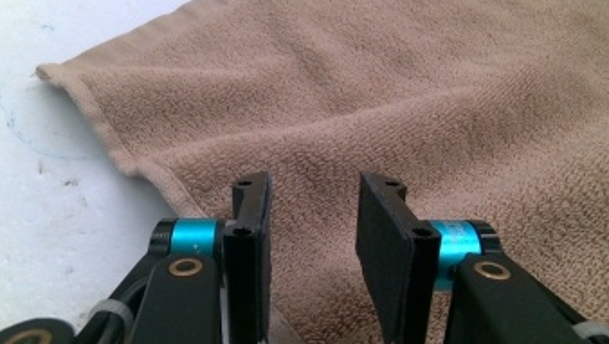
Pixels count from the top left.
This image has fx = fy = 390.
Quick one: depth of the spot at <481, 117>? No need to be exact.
~18 cm

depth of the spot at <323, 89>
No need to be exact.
~18 cm

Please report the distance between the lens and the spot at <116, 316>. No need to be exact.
~6 cm

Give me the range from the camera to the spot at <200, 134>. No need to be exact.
~16 cm

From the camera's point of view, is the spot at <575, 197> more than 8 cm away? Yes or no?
Yes

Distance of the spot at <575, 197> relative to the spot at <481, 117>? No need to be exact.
~5 cm

